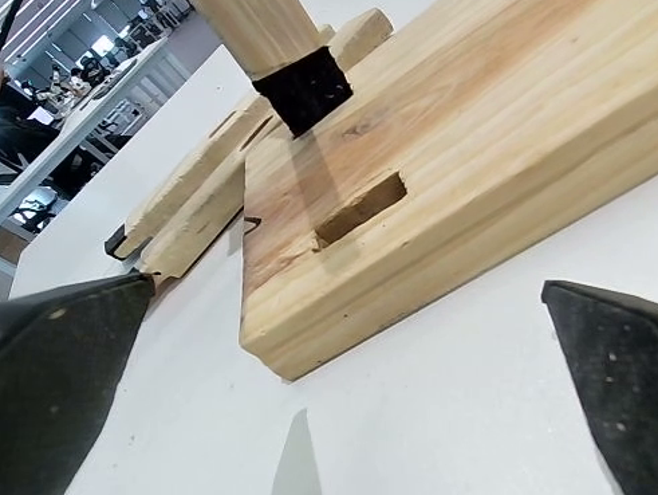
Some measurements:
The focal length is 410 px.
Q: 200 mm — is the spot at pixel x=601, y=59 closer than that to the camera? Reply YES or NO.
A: YES
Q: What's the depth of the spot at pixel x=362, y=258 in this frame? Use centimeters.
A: The depth is 11.6 cm.
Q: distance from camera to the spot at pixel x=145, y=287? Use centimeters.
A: Roughly 9.3 cm.
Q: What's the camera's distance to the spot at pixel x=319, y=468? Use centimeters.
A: It's about 10.9 cm away.
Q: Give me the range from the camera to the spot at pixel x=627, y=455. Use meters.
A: Roughly 0.063 m.
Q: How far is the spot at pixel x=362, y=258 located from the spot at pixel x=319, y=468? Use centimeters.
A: My estimate is 5.9 cm.
